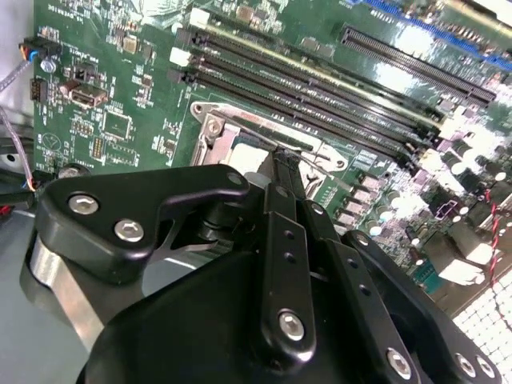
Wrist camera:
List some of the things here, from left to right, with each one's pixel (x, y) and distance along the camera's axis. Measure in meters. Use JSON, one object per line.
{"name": "gray cable", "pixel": [22, 155], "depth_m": 0.189}
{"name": "black expansion slot", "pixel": [202, 39], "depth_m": 0.156}
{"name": "black expansion slot", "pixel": [205, 79], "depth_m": 0.175}
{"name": "black RAM slot", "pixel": [214, 63], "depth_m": 0.170}
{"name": "green motherboard", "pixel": [379, 95], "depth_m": 0.176}
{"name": "black expansion slot", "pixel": [456, 86], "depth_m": 0.165}

